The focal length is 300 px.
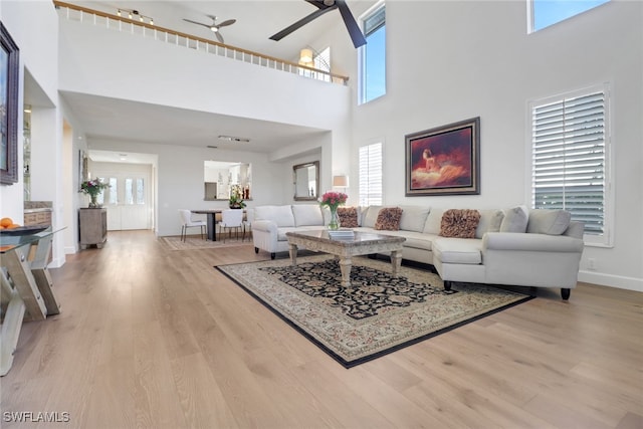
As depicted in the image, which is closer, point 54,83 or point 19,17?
point 19,17

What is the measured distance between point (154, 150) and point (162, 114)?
322 centimetres

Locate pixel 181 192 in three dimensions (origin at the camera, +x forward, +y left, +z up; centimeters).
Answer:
(860, 398, 63)

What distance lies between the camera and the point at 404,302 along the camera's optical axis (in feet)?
9.18

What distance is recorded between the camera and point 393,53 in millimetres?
5895

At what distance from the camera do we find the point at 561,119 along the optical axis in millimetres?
3600

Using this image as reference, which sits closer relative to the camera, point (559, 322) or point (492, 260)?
point (559, 322)

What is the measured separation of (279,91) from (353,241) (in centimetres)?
401

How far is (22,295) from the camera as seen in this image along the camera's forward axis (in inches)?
86.6

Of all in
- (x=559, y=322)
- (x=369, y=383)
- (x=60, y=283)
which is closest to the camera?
(x=369, y=383)

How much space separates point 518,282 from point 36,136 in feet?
20.4

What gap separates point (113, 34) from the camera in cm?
459

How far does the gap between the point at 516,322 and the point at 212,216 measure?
22.2 ft

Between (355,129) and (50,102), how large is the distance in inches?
206

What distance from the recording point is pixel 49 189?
422 cm

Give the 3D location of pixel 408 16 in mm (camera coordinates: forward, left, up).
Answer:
(5555, -1593, 3628)

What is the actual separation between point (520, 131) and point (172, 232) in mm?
8310

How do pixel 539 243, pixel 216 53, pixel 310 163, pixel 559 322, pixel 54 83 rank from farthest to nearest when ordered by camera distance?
pixel 310 163, pixel 216 53, pixel 54 83, pixel 539 243, pixel 559 322

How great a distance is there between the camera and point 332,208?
412cm

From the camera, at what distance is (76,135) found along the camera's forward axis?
5832mm

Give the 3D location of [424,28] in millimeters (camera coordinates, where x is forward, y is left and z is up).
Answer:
(5258, -1787, 3225)

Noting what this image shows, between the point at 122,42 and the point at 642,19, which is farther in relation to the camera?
the point at 122,42

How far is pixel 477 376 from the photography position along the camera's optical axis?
163 centimetres
